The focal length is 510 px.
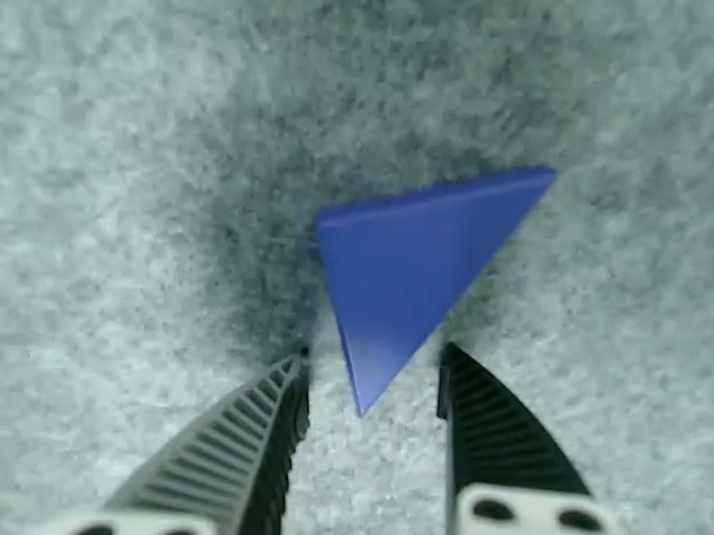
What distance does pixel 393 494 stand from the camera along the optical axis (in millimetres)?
135

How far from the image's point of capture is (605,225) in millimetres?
108

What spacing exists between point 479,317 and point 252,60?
0.069m

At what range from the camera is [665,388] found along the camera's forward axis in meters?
0.135

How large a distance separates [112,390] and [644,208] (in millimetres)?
120

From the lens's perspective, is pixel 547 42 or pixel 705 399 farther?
pixel 705 399

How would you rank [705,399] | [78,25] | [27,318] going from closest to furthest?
[78,25] < [27,318] < [705,399]

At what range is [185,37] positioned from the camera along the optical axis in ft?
0.262

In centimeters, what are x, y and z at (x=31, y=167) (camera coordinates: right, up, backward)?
(-5.3, 1.6, -8.6)

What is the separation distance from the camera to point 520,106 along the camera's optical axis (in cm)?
9.0

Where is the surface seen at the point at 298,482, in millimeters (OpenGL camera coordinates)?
(-12, -55, -128)

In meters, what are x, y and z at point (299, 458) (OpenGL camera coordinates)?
(-0.011, -0.048, -0.124)

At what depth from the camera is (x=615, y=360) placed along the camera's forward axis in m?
0.127

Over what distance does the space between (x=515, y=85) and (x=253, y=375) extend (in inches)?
3.07

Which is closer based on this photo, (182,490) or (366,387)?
(182,490)

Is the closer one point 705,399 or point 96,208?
point 96,208

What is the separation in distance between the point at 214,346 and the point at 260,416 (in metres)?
0.020

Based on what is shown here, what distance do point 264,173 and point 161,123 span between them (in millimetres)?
19

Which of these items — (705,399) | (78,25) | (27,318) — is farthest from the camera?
(705,399)

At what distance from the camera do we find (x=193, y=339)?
0.105m

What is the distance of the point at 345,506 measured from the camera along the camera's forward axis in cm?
13.5

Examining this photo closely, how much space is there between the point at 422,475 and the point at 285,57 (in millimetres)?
107

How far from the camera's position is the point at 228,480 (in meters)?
0.081
